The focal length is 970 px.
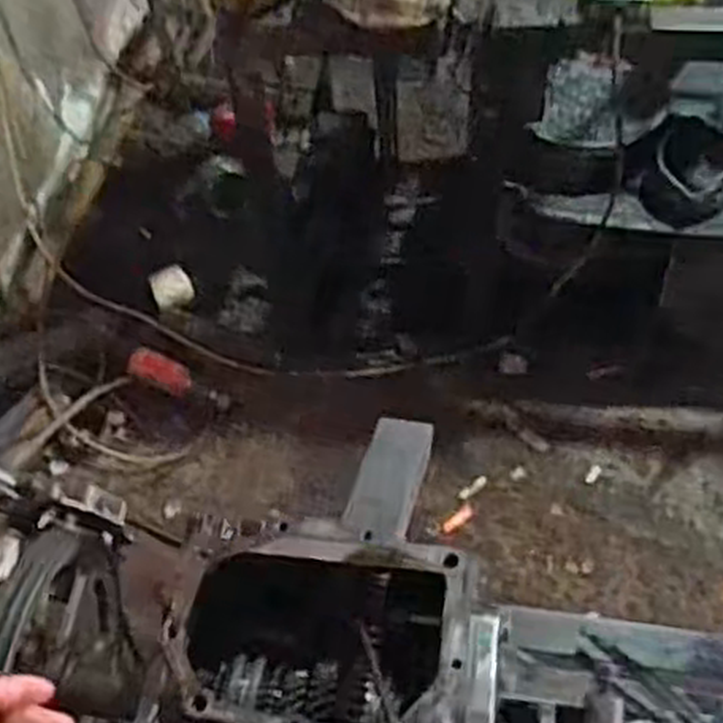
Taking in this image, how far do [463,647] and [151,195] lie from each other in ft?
5.31

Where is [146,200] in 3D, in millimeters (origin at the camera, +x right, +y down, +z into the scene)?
(-457, -342, 2072)

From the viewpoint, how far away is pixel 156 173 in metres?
2.08

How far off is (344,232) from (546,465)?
612 millimetres

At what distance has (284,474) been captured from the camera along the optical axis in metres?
1.75

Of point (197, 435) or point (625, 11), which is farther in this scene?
point (197, 435)

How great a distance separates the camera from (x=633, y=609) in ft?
4.90

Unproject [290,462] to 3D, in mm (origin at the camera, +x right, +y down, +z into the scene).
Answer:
(-130, 185, 1785)

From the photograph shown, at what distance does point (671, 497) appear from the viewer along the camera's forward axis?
1.62m

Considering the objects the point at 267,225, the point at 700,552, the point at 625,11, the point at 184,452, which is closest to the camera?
the point at 625,11

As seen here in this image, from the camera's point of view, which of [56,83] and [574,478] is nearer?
[574,478]

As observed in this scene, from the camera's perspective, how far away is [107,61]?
2.26 metres

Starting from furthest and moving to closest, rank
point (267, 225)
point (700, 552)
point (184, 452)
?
point (267, 225) → point (184, 452) → point (700, 552)

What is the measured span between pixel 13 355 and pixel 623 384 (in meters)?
1.11

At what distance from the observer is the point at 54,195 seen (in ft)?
6.76

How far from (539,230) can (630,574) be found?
57.3cm

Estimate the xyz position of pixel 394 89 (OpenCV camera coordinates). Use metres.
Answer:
(0.058, -0.484, 1.741)

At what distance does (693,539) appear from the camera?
1543 millimetres

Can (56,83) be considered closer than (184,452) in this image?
No

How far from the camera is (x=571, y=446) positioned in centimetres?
169.3

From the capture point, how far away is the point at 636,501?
1610mm

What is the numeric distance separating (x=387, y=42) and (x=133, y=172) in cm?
67.9

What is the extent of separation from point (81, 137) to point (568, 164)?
1.16 m
